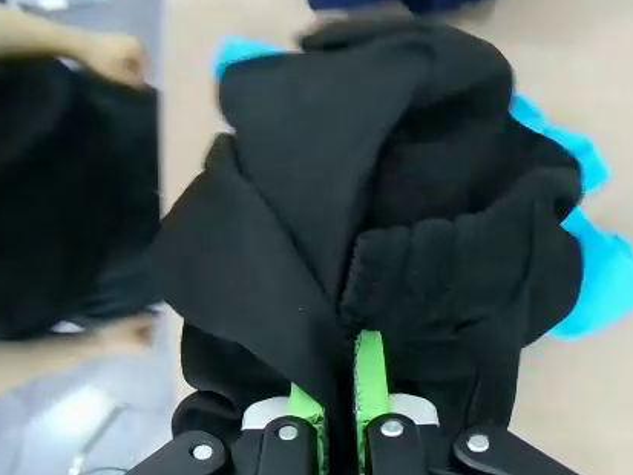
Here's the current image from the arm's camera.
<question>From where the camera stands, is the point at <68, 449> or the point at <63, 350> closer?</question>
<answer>The point at <63, 350>.</answer>
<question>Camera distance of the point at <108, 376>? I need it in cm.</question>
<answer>I'd estimate 167.1 cm.</answer>
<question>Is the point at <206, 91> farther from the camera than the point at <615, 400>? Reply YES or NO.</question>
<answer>YES</answer>
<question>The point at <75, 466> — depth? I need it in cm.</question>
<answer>Depth: 177.1 cm.</answer>
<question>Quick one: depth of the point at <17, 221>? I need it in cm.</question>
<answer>It's about 52.3 cm away.</answer>
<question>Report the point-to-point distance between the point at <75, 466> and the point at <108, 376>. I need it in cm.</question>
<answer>Estimated: 44.4 cm.</answer>
